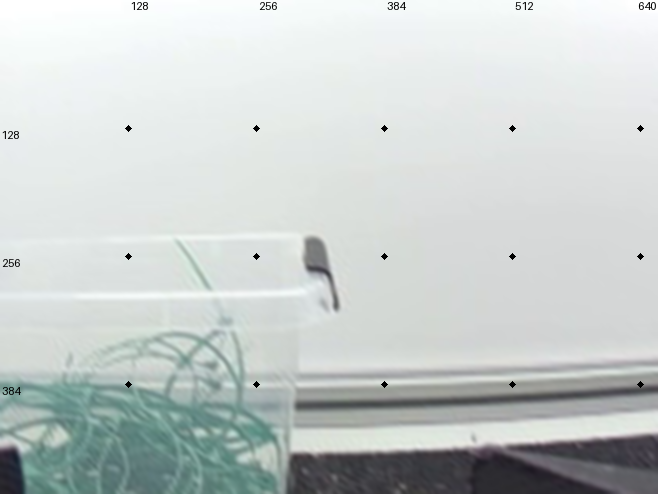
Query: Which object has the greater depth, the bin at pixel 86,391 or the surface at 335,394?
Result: the surface at 335,394
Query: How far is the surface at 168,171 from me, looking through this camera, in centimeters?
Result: roughly 60 cm
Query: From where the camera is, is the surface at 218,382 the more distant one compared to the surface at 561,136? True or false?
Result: false
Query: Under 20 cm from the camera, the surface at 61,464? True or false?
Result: false
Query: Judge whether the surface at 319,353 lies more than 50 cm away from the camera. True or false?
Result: true
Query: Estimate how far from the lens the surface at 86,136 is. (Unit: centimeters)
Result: roughly 59 cm
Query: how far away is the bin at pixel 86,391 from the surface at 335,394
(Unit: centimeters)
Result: roughly 31 cm
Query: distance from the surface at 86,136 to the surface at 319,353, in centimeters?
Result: roughly 28 cm
